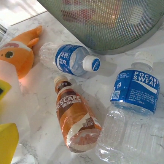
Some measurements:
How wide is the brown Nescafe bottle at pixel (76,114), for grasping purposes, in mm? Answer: 53 millimetres
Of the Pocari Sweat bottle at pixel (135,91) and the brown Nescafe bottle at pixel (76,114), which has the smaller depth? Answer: the Pocari Sweat bottle
